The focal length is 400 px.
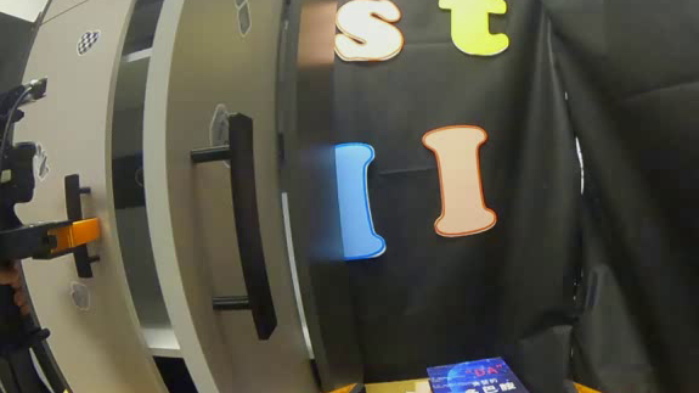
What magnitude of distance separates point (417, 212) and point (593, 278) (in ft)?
1.348

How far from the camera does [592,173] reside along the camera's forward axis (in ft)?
2.286

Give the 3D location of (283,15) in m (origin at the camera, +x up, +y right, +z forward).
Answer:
(0.207, -0.080, 0.363)

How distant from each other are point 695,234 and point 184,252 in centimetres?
63.2

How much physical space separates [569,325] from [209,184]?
83.5 centimetres

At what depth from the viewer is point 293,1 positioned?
0.362m

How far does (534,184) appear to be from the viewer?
780 millimetres

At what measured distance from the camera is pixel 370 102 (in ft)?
2.745

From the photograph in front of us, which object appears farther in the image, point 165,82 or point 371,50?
point 371,50

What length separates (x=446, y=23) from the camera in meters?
0.845

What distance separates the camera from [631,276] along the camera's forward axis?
575 mm

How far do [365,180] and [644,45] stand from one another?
60.6cm

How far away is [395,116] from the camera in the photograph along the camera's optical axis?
829mm

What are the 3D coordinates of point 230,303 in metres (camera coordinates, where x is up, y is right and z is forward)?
(-0.057, -0.062, 0.182)

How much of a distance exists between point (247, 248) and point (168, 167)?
0.057m

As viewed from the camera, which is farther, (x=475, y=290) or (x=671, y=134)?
(x=475, y=290)

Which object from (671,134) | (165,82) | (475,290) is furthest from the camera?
(475,290)

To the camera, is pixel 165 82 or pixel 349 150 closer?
pixel 165 82

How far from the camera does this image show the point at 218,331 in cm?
18.4

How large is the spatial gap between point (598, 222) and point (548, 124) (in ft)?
0.892

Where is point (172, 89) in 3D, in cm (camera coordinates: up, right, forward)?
(5.5, -8.5, 16.1)

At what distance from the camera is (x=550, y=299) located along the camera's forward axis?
2.446ft

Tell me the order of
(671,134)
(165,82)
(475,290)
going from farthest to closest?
(475,290)
(671,134)
(165,82)
